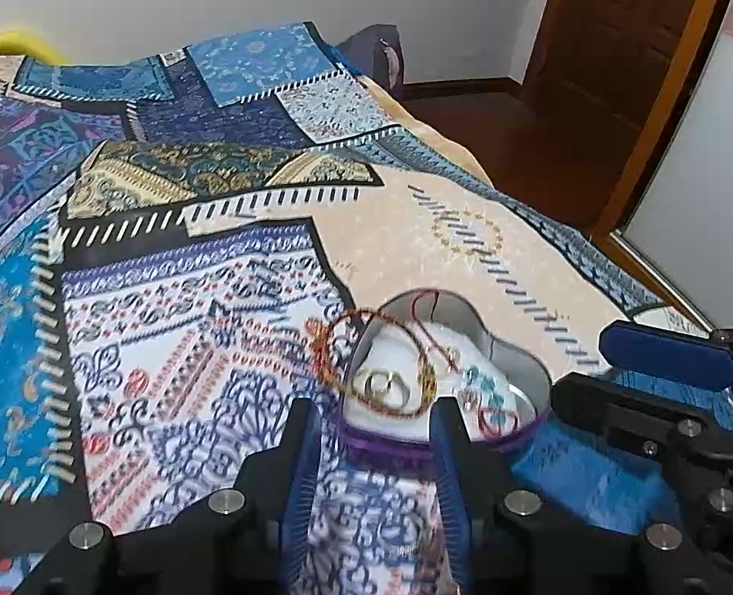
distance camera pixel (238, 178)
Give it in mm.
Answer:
Around 325 mm.
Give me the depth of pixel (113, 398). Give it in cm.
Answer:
It's 21.4 cm away.
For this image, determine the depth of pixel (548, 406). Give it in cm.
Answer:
Roughly 19.8 cm from the viewpoint.
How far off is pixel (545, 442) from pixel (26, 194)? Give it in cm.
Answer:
Roughly 44.0 cm in a straight line.
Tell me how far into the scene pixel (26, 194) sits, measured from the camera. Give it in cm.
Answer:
It's about 33.5 cm away.
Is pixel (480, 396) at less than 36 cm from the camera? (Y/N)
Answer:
Y
